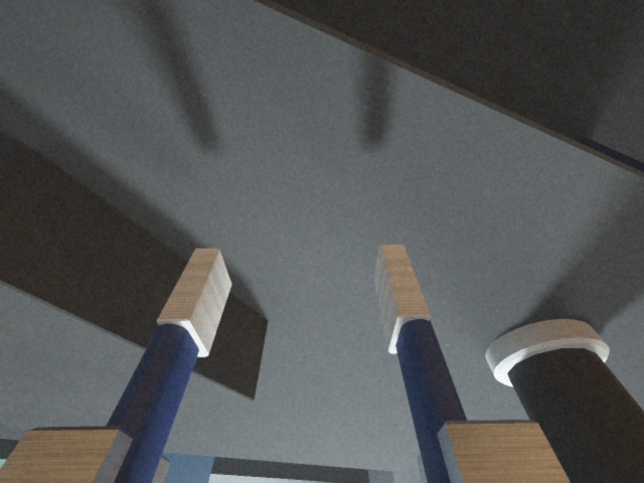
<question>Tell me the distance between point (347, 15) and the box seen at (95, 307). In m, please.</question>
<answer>~0.698 m.</answer>
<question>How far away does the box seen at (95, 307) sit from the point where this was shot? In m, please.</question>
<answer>~0.125 m.</answer>
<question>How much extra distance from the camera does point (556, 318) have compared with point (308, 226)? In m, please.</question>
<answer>~0.061 m.</answer>
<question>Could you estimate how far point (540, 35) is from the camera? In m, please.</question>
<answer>~0.594 m.</answer>
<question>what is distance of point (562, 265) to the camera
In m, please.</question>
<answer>~0.184 m.</answer>
